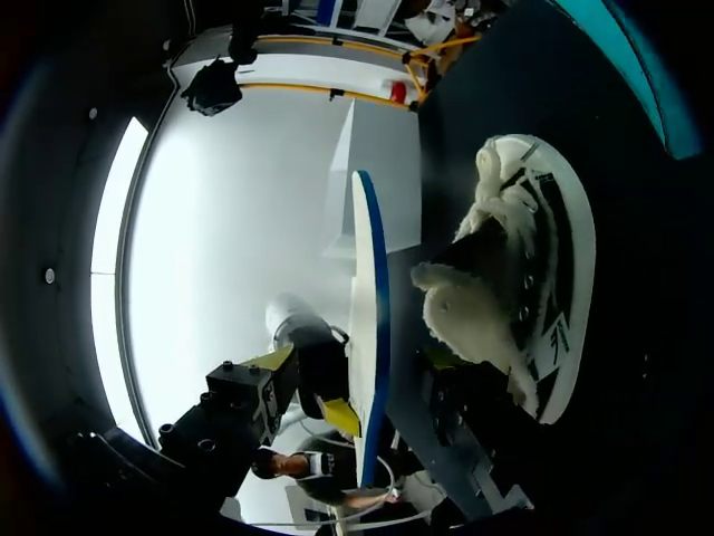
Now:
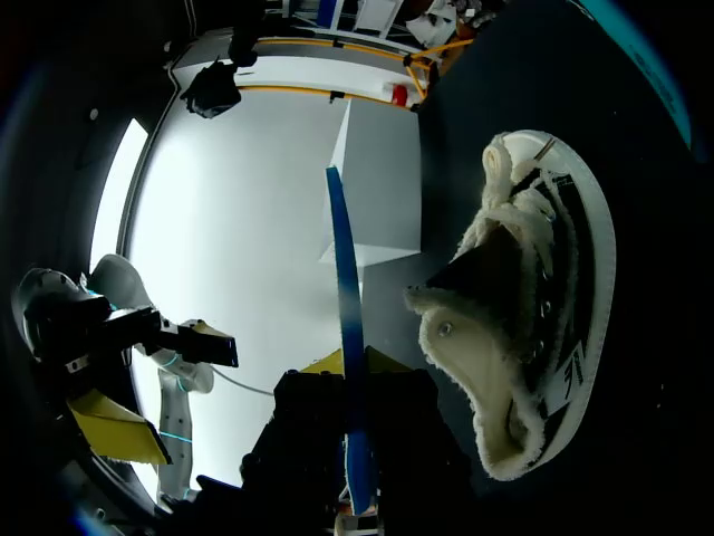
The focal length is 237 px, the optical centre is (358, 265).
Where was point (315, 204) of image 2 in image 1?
[315, 201]
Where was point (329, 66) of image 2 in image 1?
[329, 64]
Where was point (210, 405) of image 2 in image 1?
hidden
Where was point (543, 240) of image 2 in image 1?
[526, 227]
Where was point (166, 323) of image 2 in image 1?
moved
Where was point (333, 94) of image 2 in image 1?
[332, 91]
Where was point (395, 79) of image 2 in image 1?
[394, 77]
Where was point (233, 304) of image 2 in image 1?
[235, 299]
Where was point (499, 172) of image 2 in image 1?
[490, 172]
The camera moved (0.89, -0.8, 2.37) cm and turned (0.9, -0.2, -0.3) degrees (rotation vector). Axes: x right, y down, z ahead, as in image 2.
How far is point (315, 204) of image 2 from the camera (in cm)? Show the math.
Match in image 1: (315, 201)
Lens distortion: small
Corrected for the turn = (315, 201) rotated by (-0.9, 0.2, 0.3) degrees = (316, 205)
Disparity in x = 316 - 315 = 1 px, too small to triangulate
Depth: about 156.0 cm
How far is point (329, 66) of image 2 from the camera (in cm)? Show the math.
Match in image 1: (329, 64)
Lens distortion: too large to triangulate
Depth: about 149.2 cm
